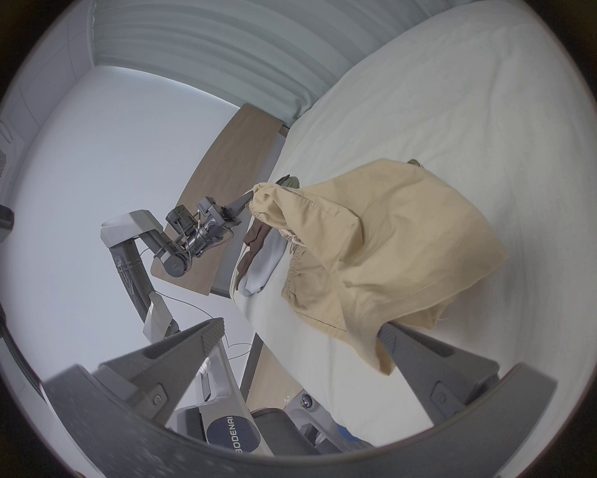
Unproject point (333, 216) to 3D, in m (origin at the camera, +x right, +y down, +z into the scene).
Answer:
(0.058, -0.039, 0.264)

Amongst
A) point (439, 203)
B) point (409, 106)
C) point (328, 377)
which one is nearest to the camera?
point (439, 203)

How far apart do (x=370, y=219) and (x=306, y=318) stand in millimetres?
206

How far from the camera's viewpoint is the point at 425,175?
132mm

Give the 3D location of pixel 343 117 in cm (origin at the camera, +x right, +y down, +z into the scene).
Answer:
(16.4, -44.6, 49.2)

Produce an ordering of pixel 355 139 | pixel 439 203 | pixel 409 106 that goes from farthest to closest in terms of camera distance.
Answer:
1. pixel 355 139
2. pixel 409 106
3. pixel 439 203

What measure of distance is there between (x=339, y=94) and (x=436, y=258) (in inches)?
37.06

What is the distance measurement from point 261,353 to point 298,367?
1.08 meters

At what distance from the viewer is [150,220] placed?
0.956 ft

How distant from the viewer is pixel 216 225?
0.33 m

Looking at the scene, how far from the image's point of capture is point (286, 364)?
11.59 inches

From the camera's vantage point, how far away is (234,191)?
3.367 ft

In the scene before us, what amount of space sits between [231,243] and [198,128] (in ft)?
3.16

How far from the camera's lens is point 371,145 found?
31.1 centimetres

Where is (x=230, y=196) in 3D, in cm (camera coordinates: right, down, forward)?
(-45.1, -28.7, 101.1)

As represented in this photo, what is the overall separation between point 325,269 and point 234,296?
71.0 cm

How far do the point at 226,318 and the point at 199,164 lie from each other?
1065mm

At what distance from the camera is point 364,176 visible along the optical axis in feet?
0.72

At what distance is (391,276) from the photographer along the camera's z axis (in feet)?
0.45

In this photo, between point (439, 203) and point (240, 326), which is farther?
point (240, 326)

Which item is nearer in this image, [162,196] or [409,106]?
[409,106]

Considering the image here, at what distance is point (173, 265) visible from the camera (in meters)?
0.32
